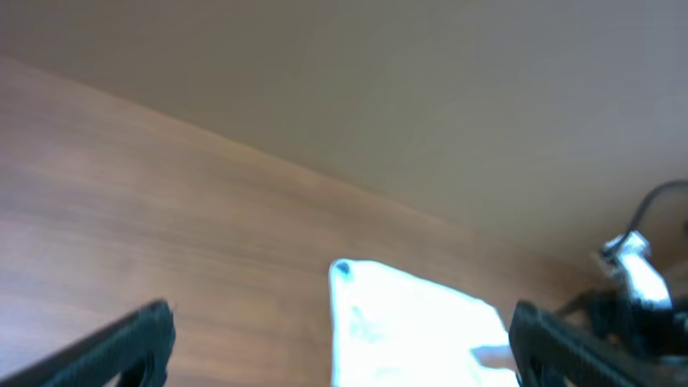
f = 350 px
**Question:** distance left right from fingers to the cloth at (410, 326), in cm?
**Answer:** 8.9 right

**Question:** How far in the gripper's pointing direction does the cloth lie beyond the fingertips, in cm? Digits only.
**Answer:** 27.9

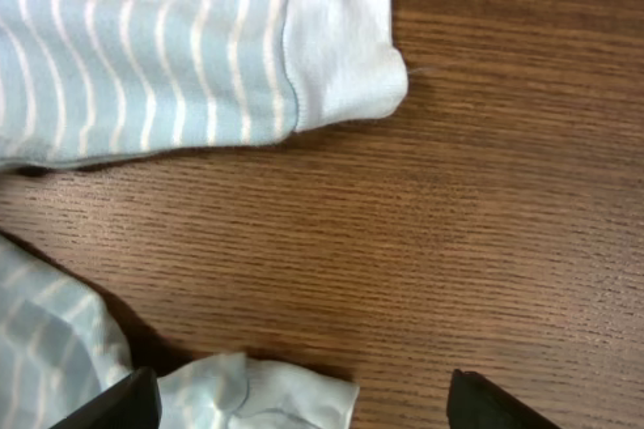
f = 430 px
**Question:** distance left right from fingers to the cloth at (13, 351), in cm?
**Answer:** 9.6 left

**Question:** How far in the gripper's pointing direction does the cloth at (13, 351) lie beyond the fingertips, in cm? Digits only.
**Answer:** 3.4

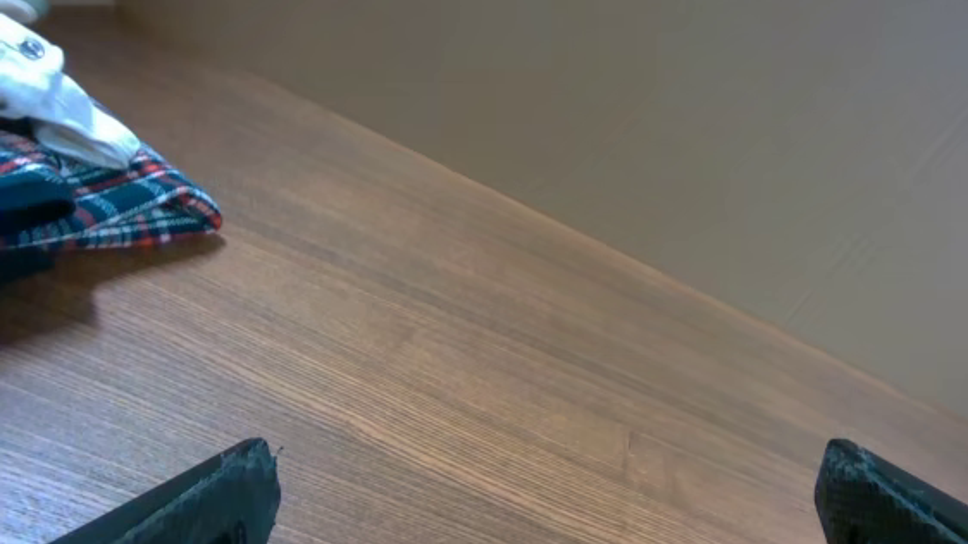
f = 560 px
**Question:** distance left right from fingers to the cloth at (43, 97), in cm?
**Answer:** 24.5 left

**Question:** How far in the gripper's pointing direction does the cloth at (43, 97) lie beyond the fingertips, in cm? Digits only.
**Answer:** 20.5

